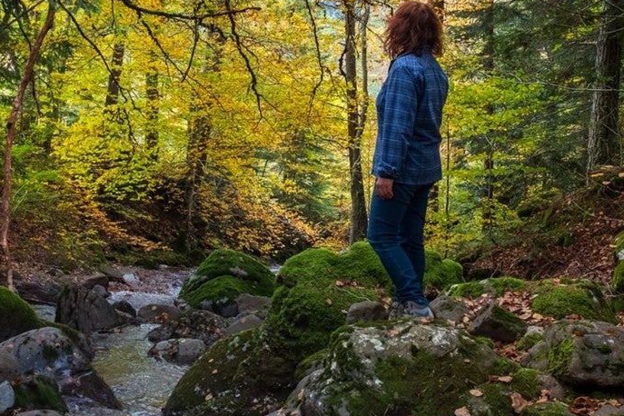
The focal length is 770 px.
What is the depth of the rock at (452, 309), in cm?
668.8
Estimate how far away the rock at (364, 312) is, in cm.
630.5
